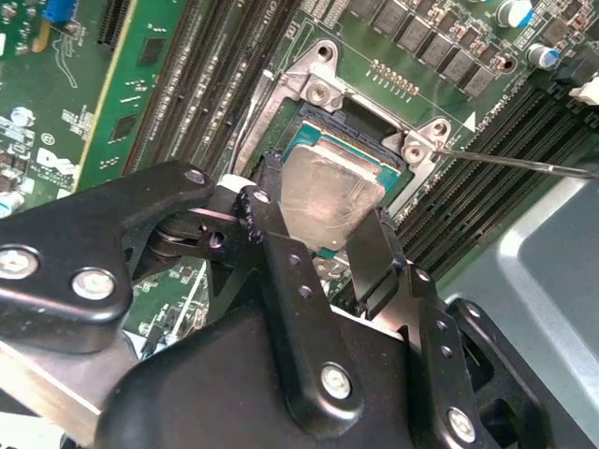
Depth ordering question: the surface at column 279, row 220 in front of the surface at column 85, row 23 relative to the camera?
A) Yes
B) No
A
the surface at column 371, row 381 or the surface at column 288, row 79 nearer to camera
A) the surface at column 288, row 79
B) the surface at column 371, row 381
B
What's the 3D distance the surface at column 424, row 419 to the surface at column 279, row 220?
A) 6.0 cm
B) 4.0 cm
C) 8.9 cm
A
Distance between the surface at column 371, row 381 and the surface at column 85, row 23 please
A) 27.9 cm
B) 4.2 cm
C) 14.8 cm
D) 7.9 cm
C
